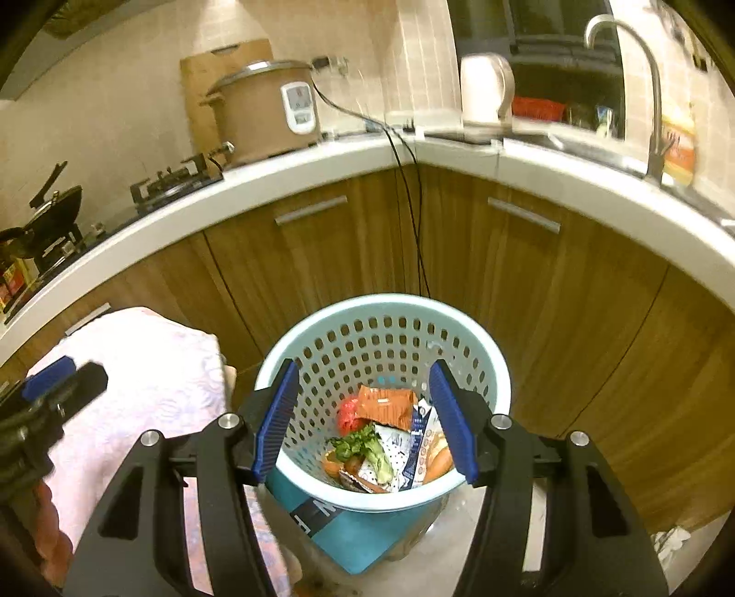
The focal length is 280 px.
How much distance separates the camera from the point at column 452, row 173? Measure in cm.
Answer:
47.8 centimetres from the camera.
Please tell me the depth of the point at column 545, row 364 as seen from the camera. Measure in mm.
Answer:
Approximately 456 millimetres.
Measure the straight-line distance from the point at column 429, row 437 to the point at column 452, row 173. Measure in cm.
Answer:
Around 45.2 centimetres, point to point.
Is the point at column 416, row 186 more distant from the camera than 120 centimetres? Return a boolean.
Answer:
False
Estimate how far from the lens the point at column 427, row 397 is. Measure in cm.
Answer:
The point at column 427, row 397 sits about 44.0 centimetres away.
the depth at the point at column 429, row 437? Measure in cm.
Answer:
It's roughly 35.5 centimetres from the lens.
